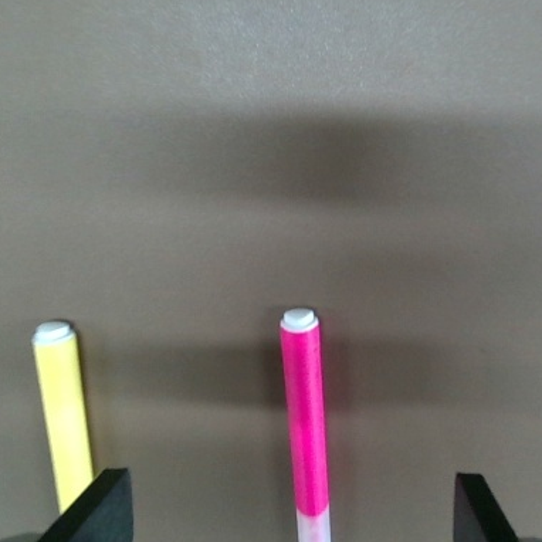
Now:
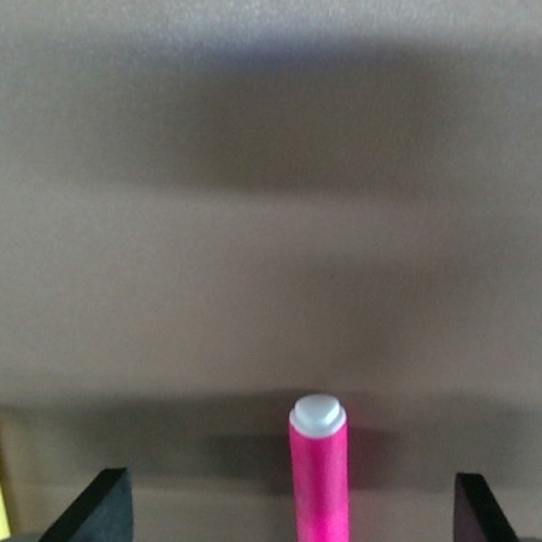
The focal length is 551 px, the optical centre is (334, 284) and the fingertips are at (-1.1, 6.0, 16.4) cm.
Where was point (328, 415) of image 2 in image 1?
[306, 317]
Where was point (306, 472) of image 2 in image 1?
[292, 364]
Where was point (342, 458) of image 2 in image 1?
[316, 351]
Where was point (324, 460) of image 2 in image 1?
[304, 353]
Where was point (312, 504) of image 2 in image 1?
[297, 392]
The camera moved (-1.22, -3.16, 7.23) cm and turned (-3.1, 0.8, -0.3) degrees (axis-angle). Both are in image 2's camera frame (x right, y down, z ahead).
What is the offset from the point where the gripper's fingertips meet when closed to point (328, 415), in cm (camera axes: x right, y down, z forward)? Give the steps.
In image 1: (306, 317)
Lens distortion: small
With the camera's turn undone = (306, 317) rotated by (3.1, -0.8, 0.3) degrees = (298, 287)
Shift in y = 287 - 415 = -128 px
Pixels from centre = 287 - 284 = 3 px
Depth = (focal length * move down - pixels from centre * move ahead) / shift = (551 * (-3.16) - 3 * 7.23) / (-128) = (-1741.16 - 21.69) / (-128) = -1762.85 / (-128) = 13.8 cm
Right of the camera = (x - centre x) * depth / focal length = (328 - 334) * 13.8 / 551 = -0.2 cm
Down from the camera = (y - centre y) * depth / focal length = (415 - 284) * 13.8 / 551 = 3.3 cm
Offset = (right, down, depth) - fingertips = (-0.2, 3.3, 13.8) - (-1.1, 6.0, 16.4) = (0.9, -2.7, -2.6) cm
Between the fingers? no
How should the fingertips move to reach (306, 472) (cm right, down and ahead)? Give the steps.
In image 1: (292, 364)
Lens distortion: small
With the camera's turn undone = (292, 364) rotated by (3.1, -0.8, 0.3) degrees = (284, 334)
Shift in y = 334 - 472 = -138 px
Pixels from centre = 334 - 284 = 50 px
Depth = (focal length * move down - pixels from centre * move ahead) / shift = (551 * (-3.16) - 50 * 7.23) / (-138) = (-1741.16 - 361.5) / (-138) = -2102.66 / (-138) = 15.2 cm
Right of the camera = (x - centre x) * depth / focal length = (306 - 334) * 15.2 / 551 = -0.8 cm
Down from the camera = (y - centre y) * depth / focal length = (472 - 284) * 15.2 / 551 = 5.2 cm
Offset = (right, down, depth) - fingertips = (-0.8, 5.2, 15.2) - (-1.1, 6.0, 16.4) = (0.3, -0.8, -1.2) cm
Between the fingers? yes
